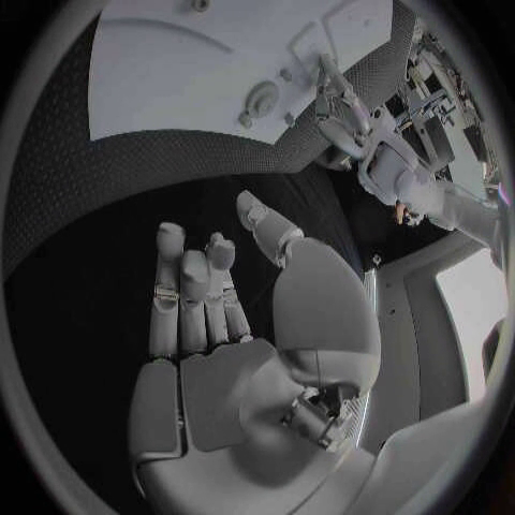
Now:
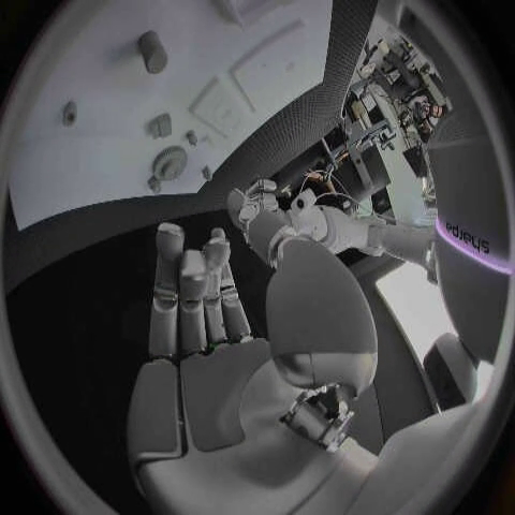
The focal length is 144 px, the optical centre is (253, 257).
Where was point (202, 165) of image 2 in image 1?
[287, 109]
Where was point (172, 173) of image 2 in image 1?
[264, 108]
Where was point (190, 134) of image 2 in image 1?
[284, 72]
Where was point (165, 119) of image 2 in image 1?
[271, 48]
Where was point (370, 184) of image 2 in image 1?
[435, 157]
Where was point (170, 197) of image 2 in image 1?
[251, 143]
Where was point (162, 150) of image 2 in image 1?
[258, 83]
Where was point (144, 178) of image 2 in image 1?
[236, 112]
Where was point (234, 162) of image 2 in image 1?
[311, 115]
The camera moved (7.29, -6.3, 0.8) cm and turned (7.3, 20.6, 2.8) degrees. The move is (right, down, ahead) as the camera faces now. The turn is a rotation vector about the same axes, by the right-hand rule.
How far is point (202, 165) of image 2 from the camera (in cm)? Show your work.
In image 1: (287, 109)
Lens distortion: too large to triangulate
Depth ≈ 28.2 cm
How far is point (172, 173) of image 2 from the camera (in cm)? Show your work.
In image 1: (264, 108)
Lens distortion: too large to triangulate
Depth ≈ 20.2 cm
